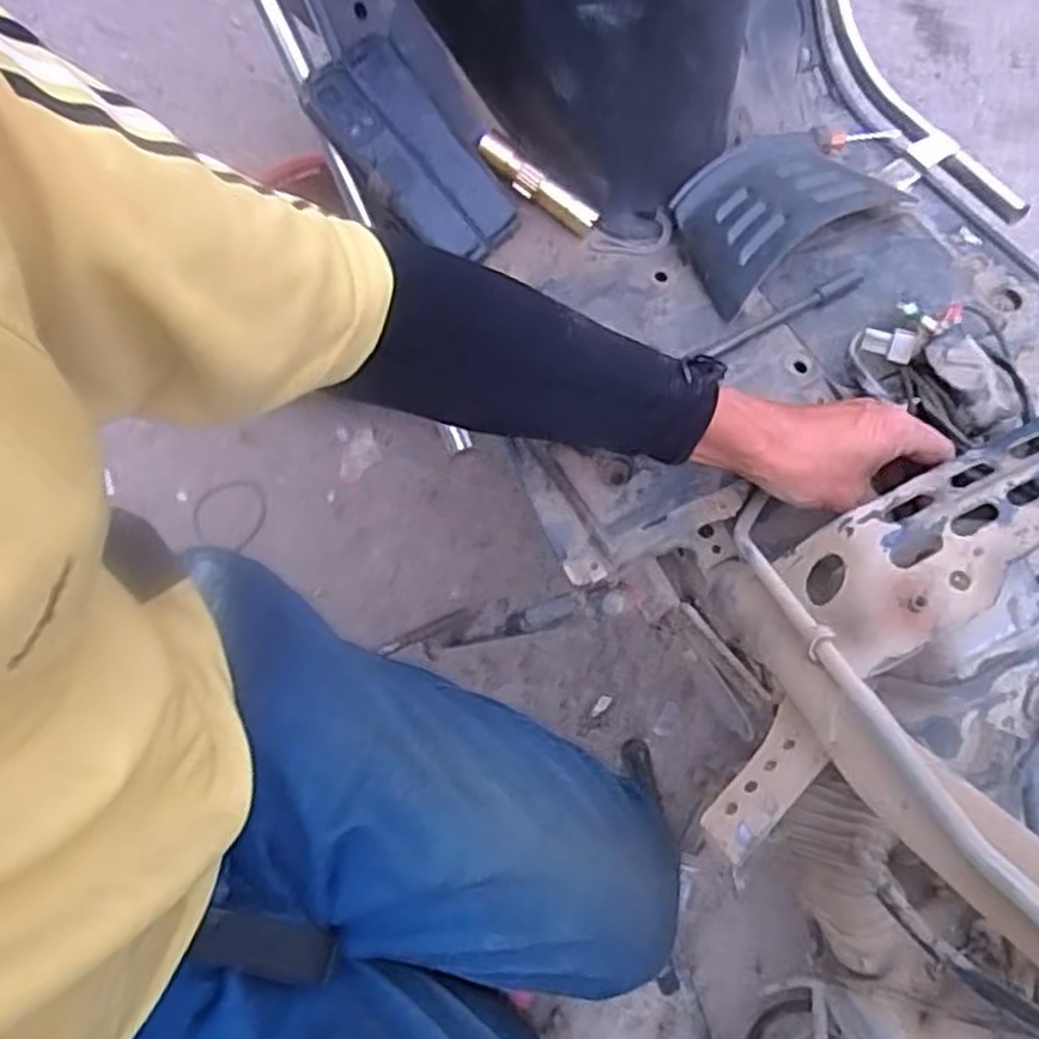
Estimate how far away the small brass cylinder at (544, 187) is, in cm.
65.2
